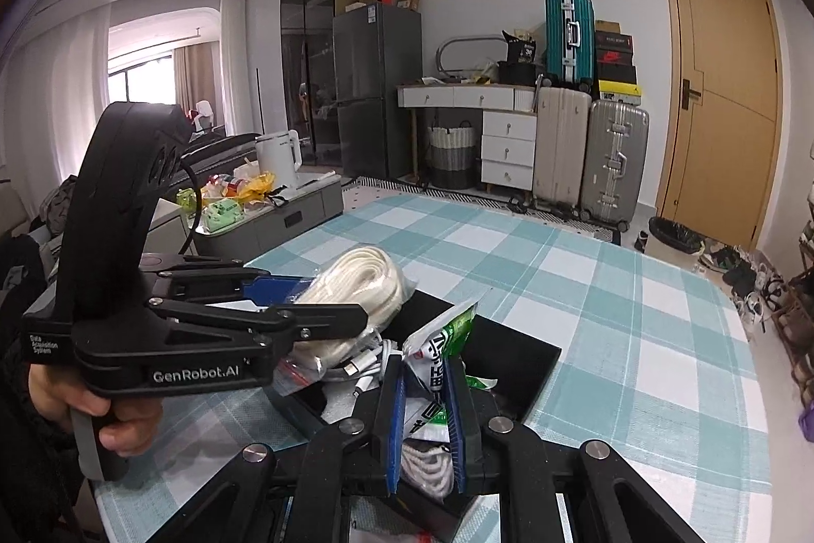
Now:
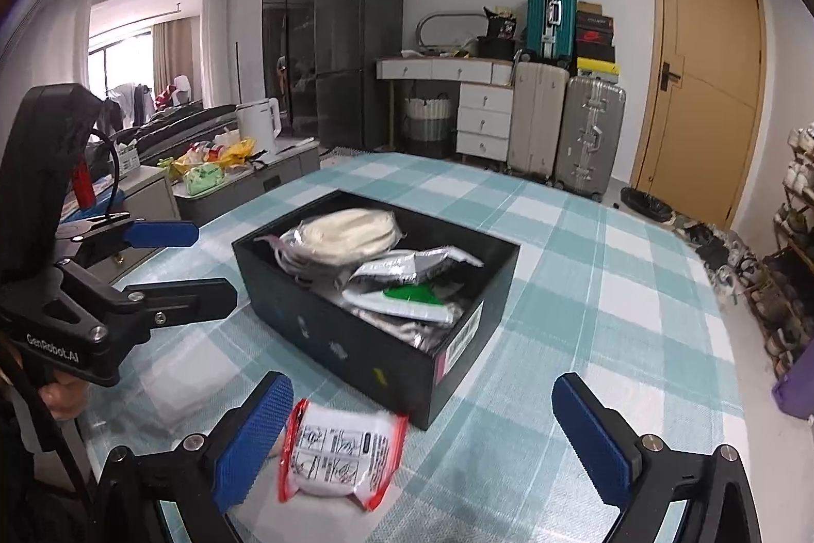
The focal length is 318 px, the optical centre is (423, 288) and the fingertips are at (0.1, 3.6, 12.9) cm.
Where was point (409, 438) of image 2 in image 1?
out of view
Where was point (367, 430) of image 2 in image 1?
out of view
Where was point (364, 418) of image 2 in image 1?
[386, 541]
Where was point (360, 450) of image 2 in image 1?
out of view
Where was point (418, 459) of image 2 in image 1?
out of view
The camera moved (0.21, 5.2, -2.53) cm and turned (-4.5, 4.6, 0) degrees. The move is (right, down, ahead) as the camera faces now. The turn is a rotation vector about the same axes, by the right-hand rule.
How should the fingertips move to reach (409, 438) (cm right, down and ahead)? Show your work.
Match in image 1: out of view, so can't triangulate
Estimated depth ≈ 17.4 cm
Right of the camera ≈ -0.8 cm
Down from the camera ≈ 9.0 cm
From the fingertips = (right, down, depth) − fingertips = (-0.8, 9.0, 17.4) − (0.1, 3.6, 12.9) = (-0.9, 5.4, 4.5) cm
If I closed now, would that point be between the fingertips? no
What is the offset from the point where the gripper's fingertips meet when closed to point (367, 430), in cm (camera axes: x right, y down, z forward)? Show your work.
Match in image 1: out of view, so can't triangulate
Estimated depth ≈ 15.2 cm
Right of the camera ≈ -2.9 cm
Down from the camera ≈ 7.4 cm
From the fingertips = (right, down, depth) − fingertips = (-2.9, 7.4, 15.2) − (0.1, 3.6, 12.9) = (-3.0, 3.8, 2.3) cm
If I closed now, would that point be between the fingertips? no
